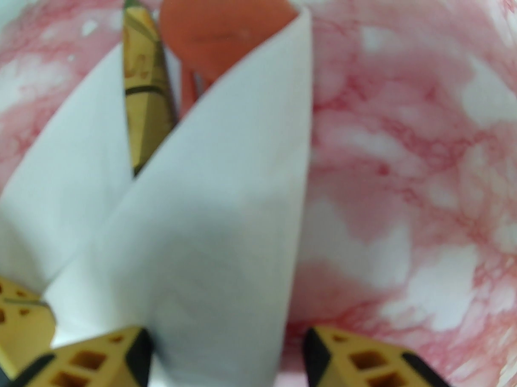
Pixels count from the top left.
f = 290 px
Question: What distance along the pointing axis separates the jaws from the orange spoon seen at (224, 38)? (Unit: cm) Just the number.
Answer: 2.7

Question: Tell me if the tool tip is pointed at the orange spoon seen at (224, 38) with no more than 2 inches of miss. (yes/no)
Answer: no

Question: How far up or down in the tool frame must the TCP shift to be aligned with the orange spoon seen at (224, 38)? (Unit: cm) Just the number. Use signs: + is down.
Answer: -9.4

